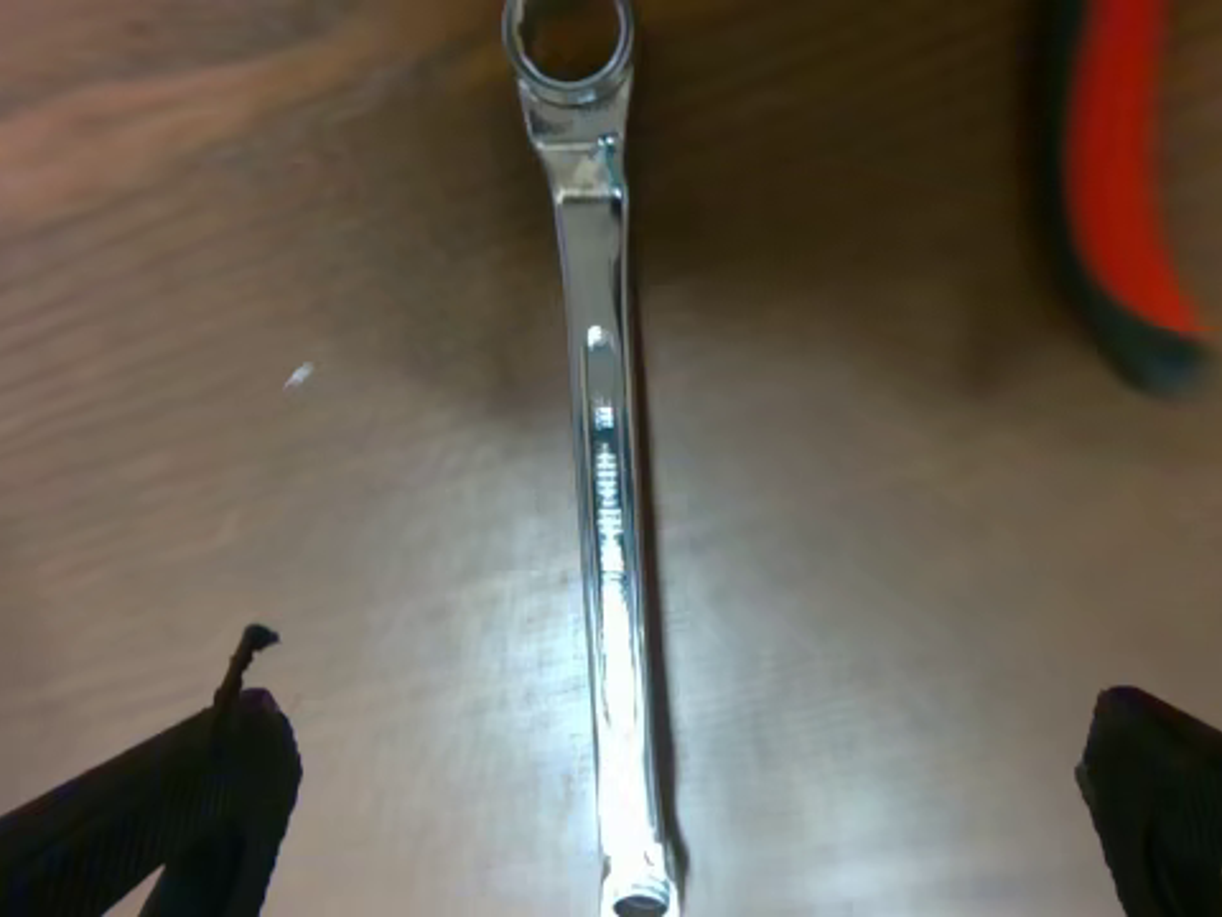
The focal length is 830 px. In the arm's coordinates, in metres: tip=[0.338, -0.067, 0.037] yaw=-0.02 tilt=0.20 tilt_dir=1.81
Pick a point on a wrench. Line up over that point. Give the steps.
Wrench: at (574, 105)
Where the gripper would land: (698, 589)
Error right in the picture ≈ -0.019 m
Error up in the picture ≈ 0.078 m
Picture right, in the arm's axes = (cos(yaw), sin(yaw)) = (cos(-0.02), sin(-0.02)) = (1.000, -0.020)
Picture up, in the arm's axes = (-sin(yaw), cos(yaw)) = (0.020, 1.000)
Move = error right * picture right + error up * picture up = -0.019 * (1.000, -0.020) + 0.078 * (0.020, 1.000) = (-0.017, 0.078) m
New position = tip + move = (0.338, -0.067) + (-0.017, 0.078) = (0.321, 0.011) m
Length of the move = sqrt((-0.017)^2 + 0.078^2) = 0.080 m
Lined up to begin with (within 0.02 m)? 0.080 >= 0.02, so no
